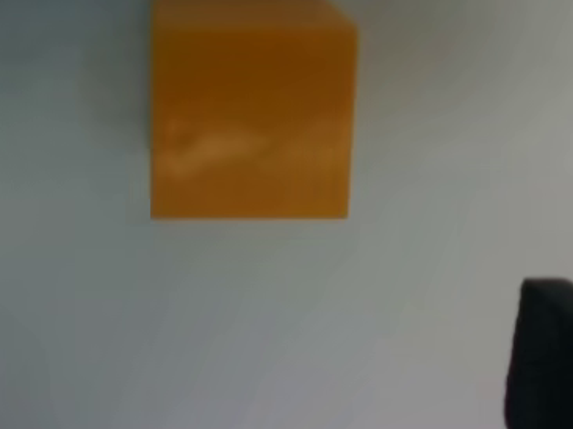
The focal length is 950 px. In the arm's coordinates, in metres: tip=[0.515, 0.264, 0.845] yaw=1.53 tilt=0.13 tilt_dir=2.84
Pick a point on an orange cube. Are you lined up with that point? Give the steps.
Orange cube: at (252, 105)
Where the gripper would land: (188, 147)
Gap right in the picture ≈ 0.013 m
Gap up in the picture ≈ 0.008 m
Picture right, in the arm's axes = (cos(yaw), sin(yaw)) = (cos(1.53), sin(1.53)) = (0.041, 0.999)
Picture up, in the arm's axes = (-sin(yaw), cos(yaw)) = (-0.999, 0.041)
Move = gap right · picture right + gap up · picture up = 0.013 · (0.041, 0.999) + 0.008 · (-0.999, 0.041) = (-0.007, 0.013) m
Goal = tip + move = (0.515, 0.264) + (-0.007, 0.013) = (0.508, 0.277) m
Distance to move = √((-0.007)² + 0.013²) = 0.015 m
Lined up (within 0.02 m)? 0.015 < 0.02, so yes
